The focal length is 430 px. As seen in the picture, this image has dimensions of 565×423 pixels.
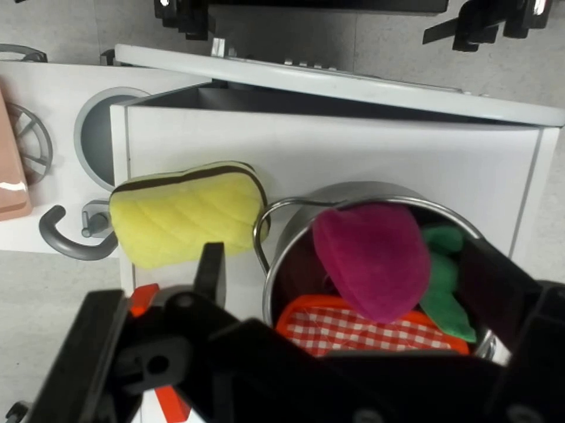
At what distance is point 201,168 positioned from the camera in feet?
0.771

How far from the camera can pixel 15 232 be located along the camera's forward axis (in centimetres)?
69.0

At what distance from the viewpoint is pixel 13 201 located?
0.653 meters

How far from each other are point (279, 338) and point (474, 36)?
1.275 ft

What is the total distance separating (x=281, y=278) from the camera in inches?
9.32

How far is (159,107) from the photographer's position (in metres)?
0.256

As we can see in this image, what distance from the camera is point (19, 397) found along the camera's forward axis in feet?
4.521

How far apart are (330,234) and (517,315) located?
84 millimetres

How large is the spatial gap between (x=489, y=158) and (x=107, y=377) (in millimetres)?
236

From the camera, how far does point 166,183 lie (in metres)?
0.231

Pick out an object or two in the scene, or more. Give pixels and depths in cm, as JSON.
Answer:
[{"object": "purple plushy", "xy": [373, 259], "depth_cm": 19.5}]

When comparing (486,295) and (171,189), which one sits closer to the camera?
(486,295)

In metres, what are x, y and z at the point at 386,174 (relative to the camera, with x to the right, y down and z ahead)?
(0.063, -0.023, 0.265)

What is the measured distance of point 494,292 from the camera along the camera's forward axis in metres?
0.141

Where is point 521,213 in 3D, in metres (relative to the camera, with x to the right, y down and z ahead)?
(0.139, 0.001, 0.259)

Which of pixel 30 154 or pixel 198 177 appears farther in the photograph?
pixel 30 154

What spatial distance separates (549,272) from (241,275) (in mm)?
1125

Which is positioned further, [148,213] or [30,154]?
[30,154]
